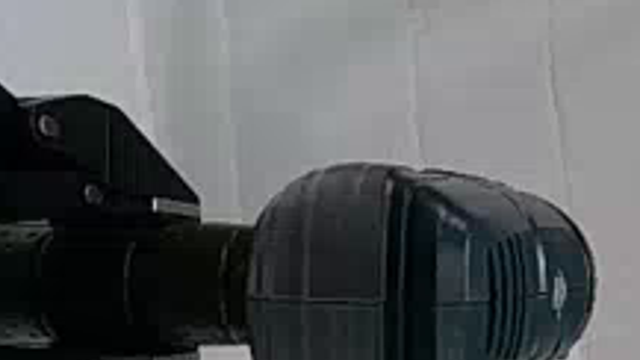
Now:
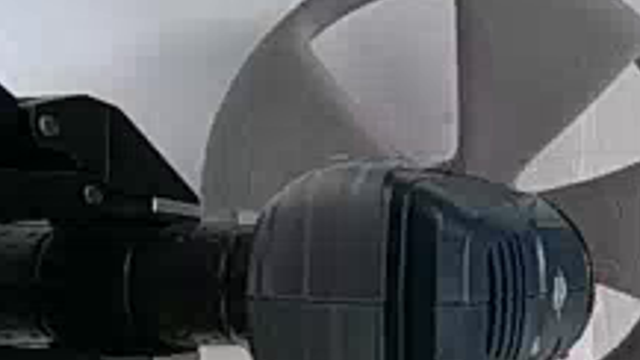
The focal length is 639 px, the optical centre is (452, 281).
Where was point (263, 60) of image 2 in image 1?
out of view
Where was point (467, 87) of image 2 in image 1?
out of view
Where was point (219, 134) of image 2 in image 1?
out of view
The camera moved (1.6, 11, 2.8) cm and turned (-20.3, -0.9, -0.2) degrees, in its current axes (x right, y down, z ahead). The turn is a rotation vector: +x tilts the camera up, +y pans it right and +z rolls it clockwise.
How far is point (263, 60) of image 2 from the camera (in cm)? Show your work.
In image 1: out of view, so can't triangulate
Depth by eye ≈ 31.8 cm
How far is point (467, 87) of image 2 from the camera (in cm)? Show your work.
In image 1: out of view, so can't triangulate
Depth by eye ≈ 32.1 cm
